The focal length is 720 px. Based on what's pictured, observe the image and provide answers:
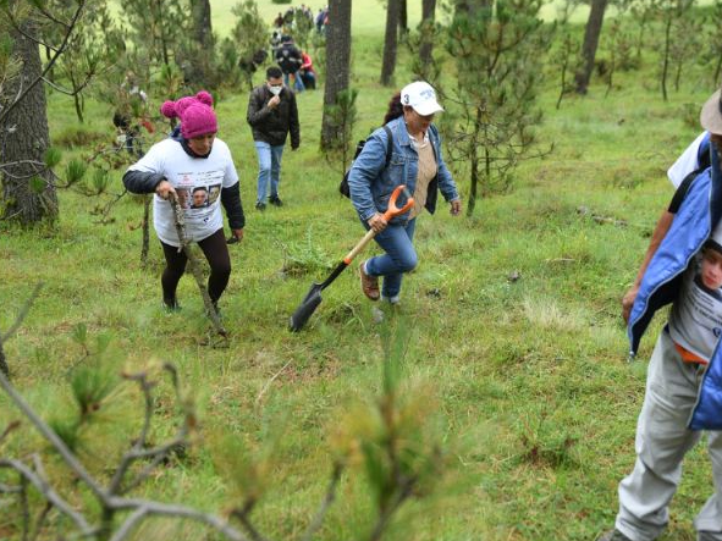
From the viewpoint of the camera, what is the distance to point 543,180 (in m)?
10.7

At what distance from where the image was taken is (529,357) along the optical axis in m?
5.02

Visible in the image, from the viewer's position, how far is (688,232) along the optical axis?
2657 millimetres

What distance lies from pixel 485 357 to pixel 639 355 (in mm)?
1085

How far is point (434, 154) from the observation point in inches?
221

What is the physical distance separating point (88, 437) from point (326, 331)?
3192 millimetres

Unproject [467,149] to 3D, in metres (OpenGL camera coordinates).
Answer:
(1.30, 1.47, -8.75)

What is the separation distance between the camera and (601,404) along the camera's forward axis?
14.4ft

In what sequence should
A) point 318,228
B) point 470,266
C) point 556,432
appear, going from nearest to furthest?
point 556,432 < point 470,266 < point 318,228

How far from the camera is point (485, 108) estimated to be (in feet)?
27.3

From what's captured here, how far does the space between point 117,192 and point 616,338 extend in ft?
24.0

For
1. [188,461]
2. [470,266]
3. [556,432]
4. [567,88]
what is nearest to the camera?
[188,461]

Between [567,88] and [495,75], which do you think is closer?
[495,75]

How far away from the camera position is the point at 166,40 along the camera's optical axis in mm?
12271

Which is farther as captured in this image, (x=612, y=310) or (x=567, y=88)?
(x=567, y=88)

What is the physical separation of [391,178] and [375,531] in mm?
4183

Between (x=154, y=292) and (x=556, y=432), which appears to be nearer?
(x=556, y=432)

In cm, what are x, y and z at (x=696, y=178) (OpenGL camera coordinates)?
(129, 35, -273)

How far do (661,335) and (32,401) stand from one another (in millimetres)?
2791

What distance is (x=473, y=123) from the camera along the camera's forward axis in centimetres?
877

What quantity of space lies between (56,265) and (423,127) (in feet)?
13.1

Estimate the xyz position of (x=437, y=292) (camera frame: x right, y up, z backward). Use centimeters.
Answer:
(69, -20, -644)

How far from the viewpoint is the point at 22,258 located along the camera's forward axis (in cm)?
728
